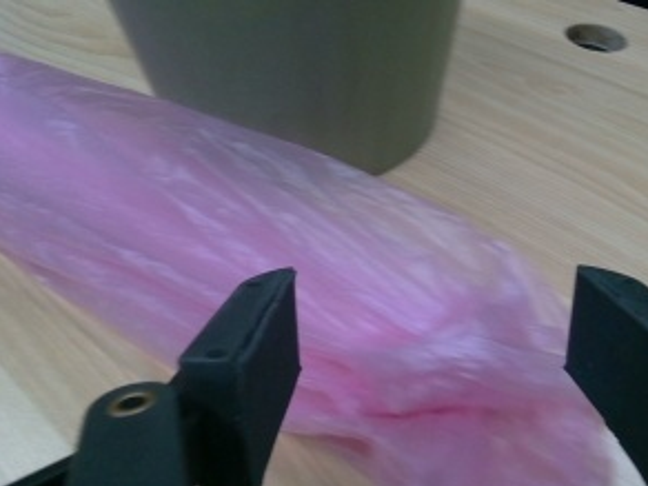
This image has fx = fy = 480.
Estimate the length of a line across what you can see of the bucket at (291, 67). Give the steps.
Physical size ≈ 15.3 cm
Opposite edges: (152, 87), (442, 87)
Apparent size = 442 - 152 = 290 px
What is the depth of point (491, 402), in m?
0.178
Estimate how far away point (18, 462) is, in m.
0.165
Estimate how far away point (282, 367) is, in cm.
8.6
